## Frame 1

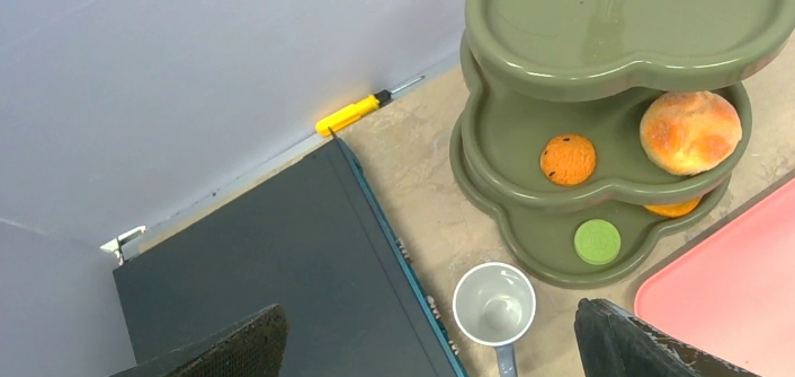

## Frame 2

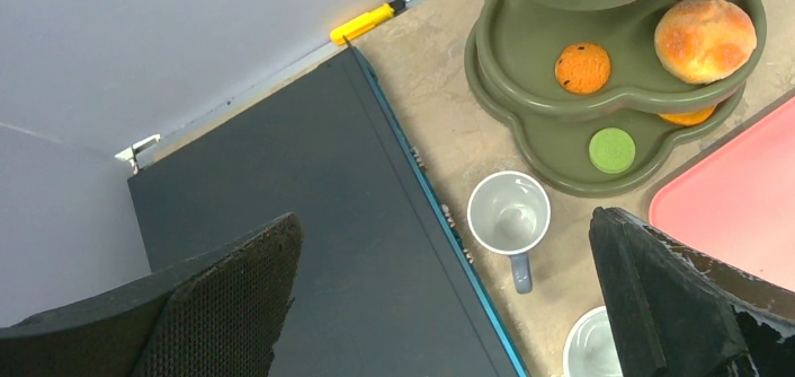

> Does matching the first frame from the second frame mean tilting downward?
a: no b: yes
a: no
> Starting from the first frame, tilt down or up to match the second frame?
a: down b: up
a: down
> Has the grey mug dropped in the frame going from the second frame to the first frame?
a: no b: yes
b: yes
